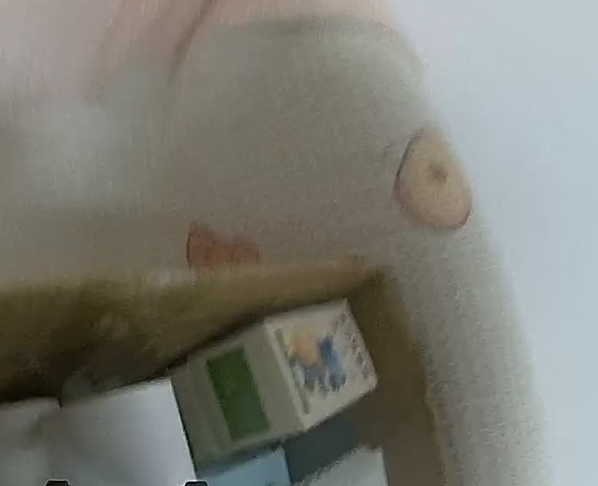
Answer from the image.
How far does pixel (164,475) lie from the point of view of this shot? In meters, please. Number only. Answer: 0.138
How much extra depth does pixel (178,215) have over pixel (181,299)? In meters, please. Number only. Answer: 0.193
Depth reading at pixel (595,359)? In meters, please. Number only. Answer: 0.303
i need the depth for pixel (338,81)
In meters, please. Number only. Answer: 0.302
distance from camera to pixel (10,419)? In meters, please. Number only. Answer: 0.141
